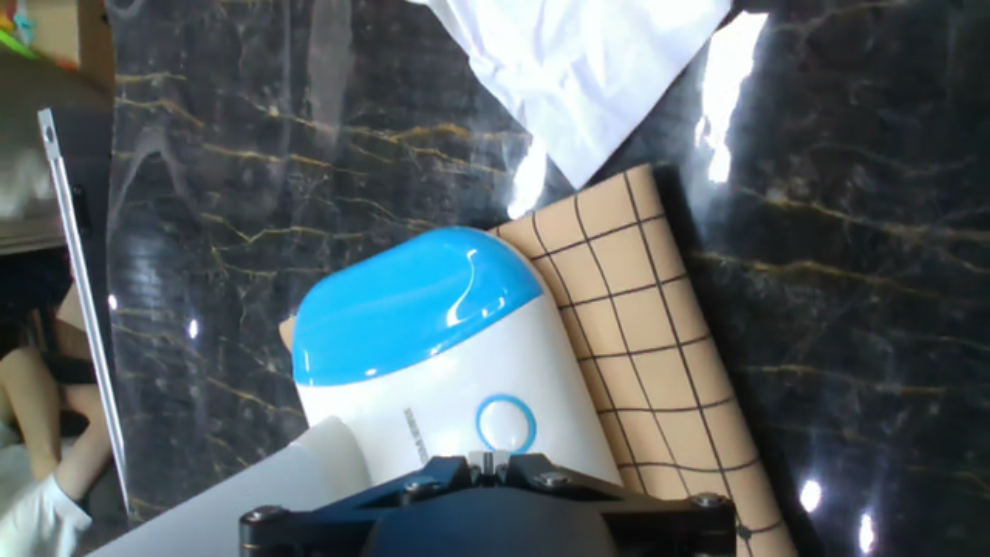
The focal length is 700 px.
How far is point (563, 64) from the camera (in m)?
0.273
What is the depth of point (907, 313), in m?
0.229
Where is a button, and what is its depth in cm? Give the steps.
Pixel: (506, 424)
Opposite edges: (477, 423), (534, 423)
Apparent span = 534 − 477 = 57 px
Physical span ≈ 2.4 cm
Depth = focal length × physical span ÷ apparent span = 700 × 2.4 ÷ 57 = 29.5 cm
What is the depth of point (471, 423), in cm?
29.0
